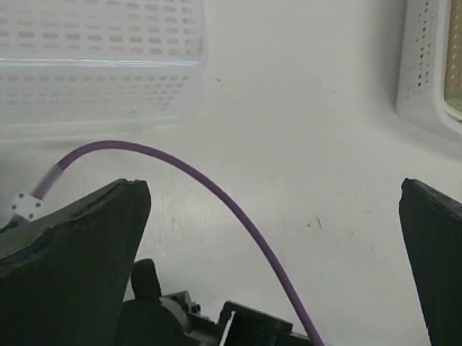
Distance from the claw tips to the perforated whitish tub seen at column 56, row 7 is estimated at 26.3 cm.
